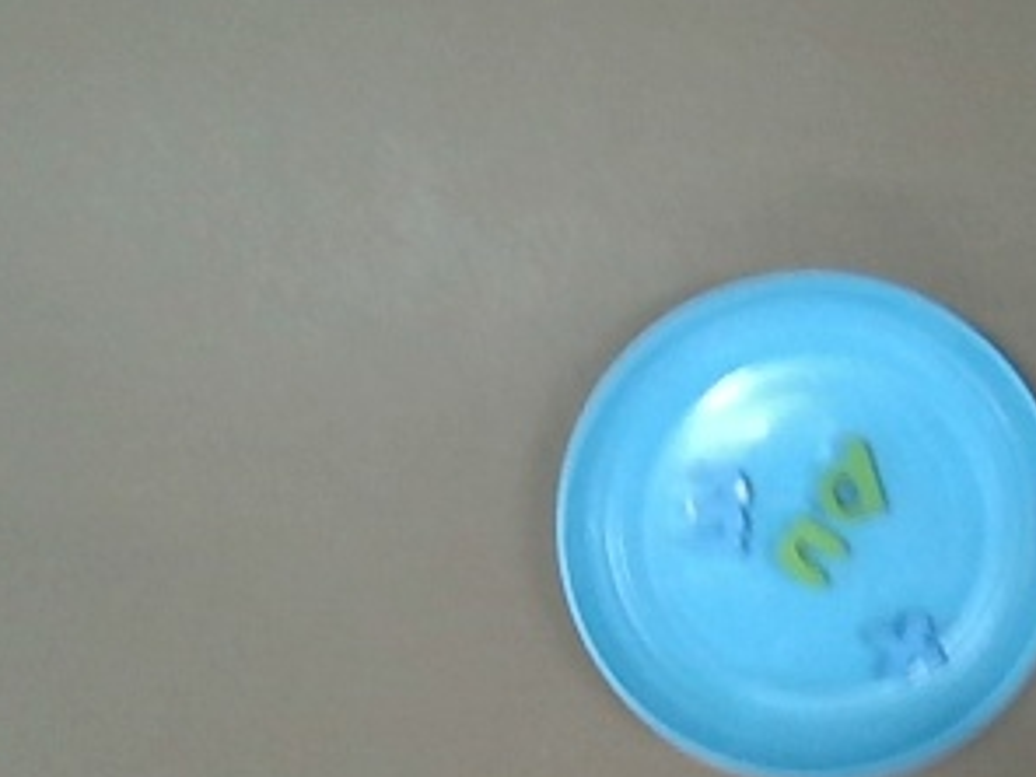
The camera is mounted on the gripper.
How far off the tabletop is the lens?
21.7 inches.

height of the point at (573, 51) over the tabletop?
0.0 inches.

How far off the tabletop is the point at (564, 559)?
1.0 inches.

